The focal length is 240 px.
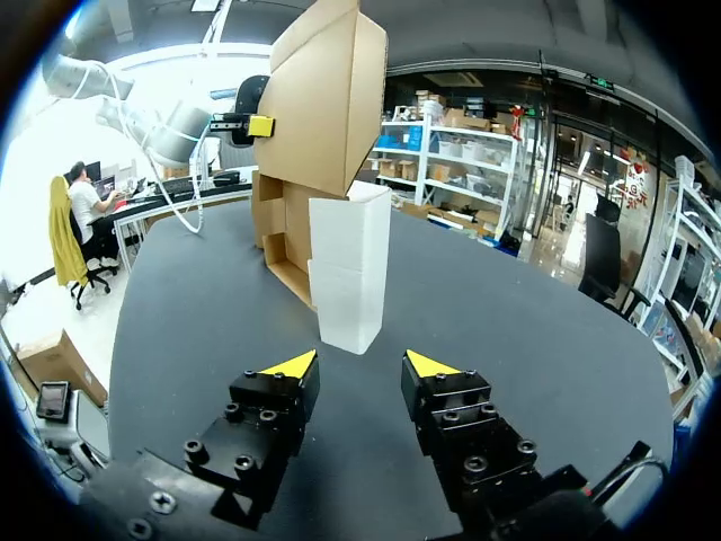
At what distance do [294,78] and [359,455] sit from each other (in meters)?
0.306

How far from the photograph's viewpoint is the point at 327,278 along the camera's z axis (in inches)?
6.89

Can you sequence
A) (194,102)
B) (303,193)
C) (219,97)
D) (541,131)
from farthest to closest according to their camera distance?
(541,131) > (219,97) > (194,102) > (303,193)

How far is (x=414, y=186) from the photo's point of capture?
3.229 meters

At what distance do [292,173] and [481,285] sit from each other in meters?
0.305

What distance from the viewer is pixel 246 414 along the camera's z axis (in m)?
0.063

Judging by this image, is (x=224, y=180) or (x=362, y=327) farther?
(x=224, y=180)

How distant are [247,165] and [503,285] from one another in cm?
312.4

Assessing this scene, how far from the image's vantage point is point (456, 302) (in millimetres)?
289

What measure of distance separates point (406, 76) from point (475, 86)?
1254 millimetres

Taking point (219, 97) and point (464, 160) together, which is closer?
point (219, 97)

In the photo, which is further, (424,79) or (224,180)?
(424,79)

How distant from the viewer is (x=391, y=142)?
311.0 cm

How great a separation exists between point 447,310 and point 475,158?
2.628m

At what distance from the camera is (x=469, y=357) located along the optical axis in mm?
202

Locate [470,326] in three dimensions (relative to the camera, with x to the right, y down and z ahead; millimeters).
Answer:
(122, 63, 246)

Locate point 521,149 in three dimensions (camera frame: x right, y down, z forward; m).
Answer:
(1.668, -1.283, 1.855)

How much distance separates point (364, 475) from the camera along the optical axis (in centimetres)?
10.4

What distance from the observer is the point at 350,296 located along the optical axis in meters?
0.174

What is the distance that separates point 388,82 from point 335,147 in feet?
14.868

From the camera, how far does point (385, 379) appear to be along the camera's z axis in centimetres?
17.8

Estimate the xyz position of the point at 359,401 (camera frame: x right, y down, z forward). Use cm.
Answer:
(-0.2, 9.7, 15.7)

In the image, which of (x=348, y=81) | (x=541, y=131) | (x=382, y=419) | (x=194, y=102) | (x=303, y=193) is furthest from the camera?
(x=541, y=131)
